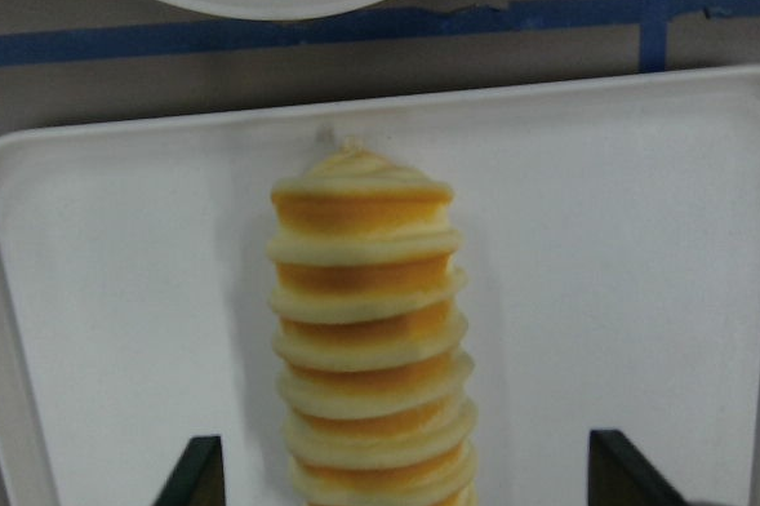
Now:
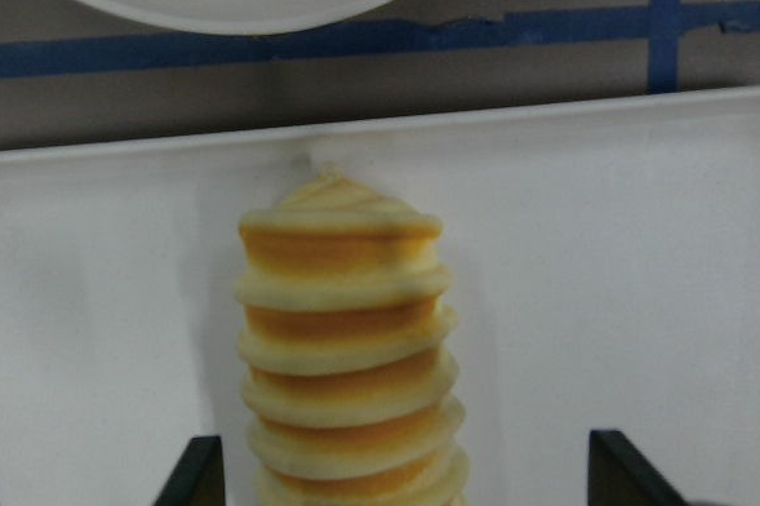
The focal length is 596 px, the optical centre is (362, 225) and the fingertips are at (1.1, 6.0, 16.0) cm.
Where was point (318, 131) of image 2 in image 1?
[341, 107]
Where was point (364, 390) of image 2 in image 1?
[384, 337]
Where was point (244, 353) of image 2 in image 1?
[276, 306]
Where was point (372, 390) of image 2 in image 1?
[391, 337]
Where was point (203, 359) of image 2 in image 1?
[235, 317]
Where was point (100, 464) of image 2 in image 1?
[141, 415]
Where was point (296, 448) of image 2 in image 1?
[322, 391]
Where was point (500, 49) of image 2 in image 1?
[504, 34]
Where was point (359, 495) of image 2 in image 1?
[379, 434]
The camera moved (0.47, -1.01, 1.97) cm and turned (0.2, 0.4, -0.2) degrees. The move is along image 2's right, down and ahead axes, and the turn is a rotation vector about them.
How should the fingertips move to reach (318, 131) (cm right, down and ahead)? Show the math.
Same point in image 1: (341, 107)
Lens distortion: small
Corrected for the turn = (341, 107) rotated by (-0.2, -0.4, 0.2) degrees = (337, 109)
Shift in y = 109 - 131 = -22 px
Pixels from centre = 109 - 225 = -116 px
Depth = (focal length * move down - pixels from centre * move ahead) / shift = (596 * (-1.01) - (-116) * 1.97) / (-22) = (-601.96 - (-228.52)) / (-22) = -373.44 / (-22) = 17.0 cm
Right of the camera = (x - centre x) * depth / focal length = (318 - 362) * 17.0 / 596 = -1.3 cm
Down from the camera = (y - centre y) * depth / focal length = (131 - 225) * 17.0 / 596 = -2.7 cm
Offset = (right, down, depth) - fingertips = (-1.3, -2.7, 17.0) - (1.1, 6.0, 16.0) = (-2.4, -8.7, 1.0) cm
Is that point where the fingertips would close? no
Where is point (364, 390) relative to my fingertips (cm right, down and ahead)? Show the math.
Same point in image 1: (384, 337)
Lens distortion: small
Corrected for the turn = (384, 337) rotated by (-0.2, -0.4, 0.2) degrees = (379, 339)
Shift in y = 339 - 390 = -51 px
Pixels from centre = 339 - 225 = 114 px
Depth = (focal length * move down - pixels from centre * move ahead) / shift = (596 * (-1.01) - 114 * 1.97) / (-51) = (-601.96 - 224.58) / (-51) = -826.54 / (-51) = 16.2 cm
Right of the camera = (x - centre x) * depth / focal length = (364 - 362) * 16.2 / 596 = 0.1 cm
Down from the camera = (y - centre y) * depth / focal length = (390 - 225) * 16.2 / 596 = 4.5 cm
Offset = (right, down, depth) - fingertips = (0.1, 4.5, 16.2) - (1.1, 6.0, 16.0) = (-1.0, -1.5, 0.2) cm
Is that point where the fingertips would close? maybe
